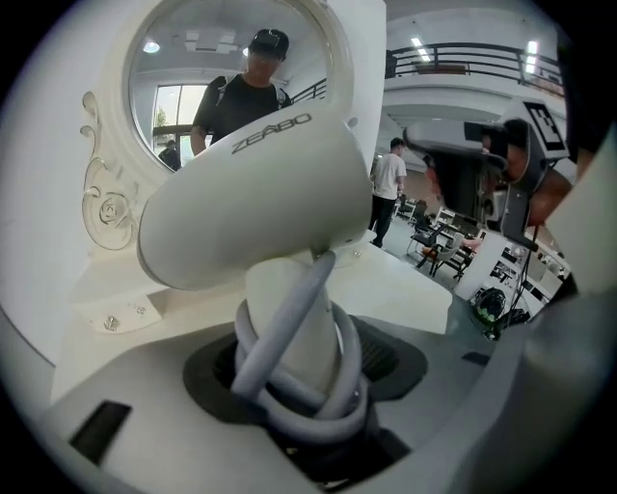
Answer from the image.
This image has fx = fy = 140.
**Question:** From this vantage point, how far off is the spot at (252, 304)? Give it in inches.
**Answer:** 3 inches

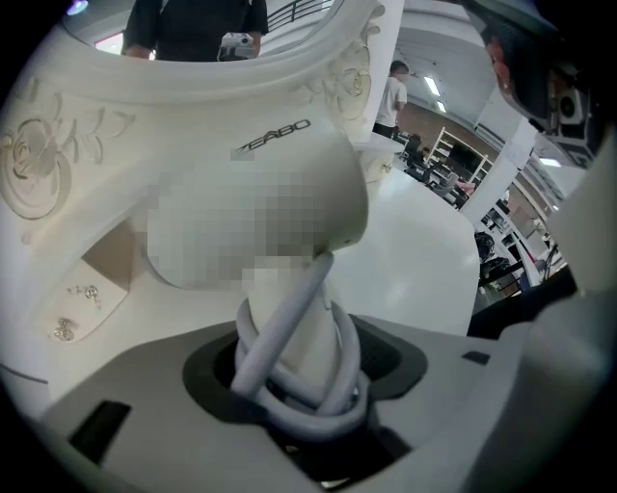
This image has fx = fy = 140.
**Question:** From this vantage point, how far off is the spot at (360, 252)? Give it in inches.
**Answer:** 7 inches

